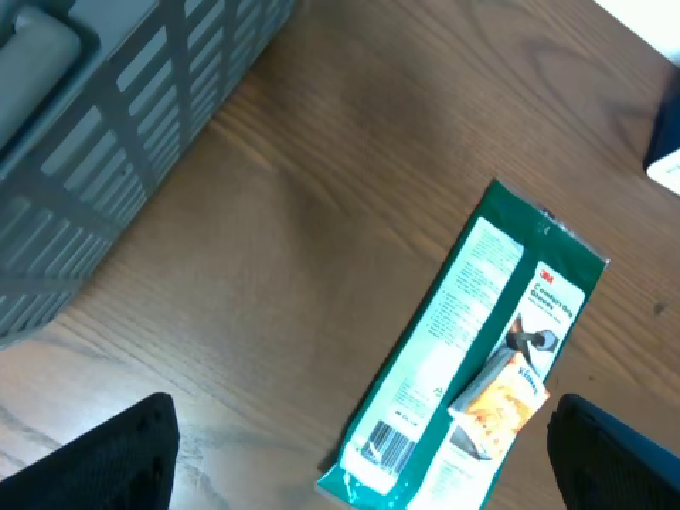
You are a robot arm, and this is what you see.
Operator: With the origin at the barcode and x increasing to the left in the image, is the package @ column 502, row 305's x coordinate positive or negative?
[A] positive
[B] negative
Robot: B
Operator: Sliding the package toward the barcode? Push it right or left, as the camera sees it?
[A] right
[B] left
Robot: B
